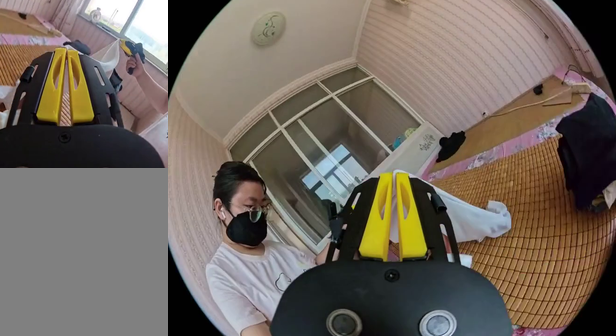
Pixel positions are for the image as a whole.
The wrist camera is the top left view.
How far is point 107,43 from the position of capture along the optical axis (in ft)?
5.584

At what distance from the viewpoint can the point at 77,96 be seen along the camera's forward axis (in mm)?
79

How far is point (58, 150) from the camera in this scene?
0.051 metres

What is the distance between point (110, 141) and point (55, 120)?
0.033 metres

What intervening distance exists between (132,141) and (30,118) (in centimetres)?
5.8

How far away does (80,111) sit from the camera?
0.238 feet

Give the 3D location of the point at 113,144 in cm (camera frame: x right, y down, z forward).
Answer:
(1.5, 3.1, 5.6)

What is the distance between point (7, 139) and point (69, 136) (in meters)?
0.032

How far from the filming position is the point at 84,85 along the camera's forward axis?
8.5 centimetres

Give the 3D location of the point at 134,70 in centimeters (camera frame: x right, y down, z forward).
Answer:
(22.8, -4.9, 49.1)

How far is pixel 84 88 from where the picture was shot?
0.083 metres

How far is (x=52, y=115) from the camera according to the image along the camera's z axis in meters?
0.068

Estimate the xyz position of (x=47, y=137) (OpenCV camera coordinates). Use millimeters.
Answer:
(-17, 28, 54)

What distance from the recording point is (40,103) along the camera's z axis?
71 mm

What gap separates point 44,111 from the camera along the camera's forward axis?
0.068 m

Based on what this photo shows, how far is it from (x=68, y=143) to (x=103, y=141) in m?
0.017

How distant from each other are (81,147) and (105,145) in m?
0.012
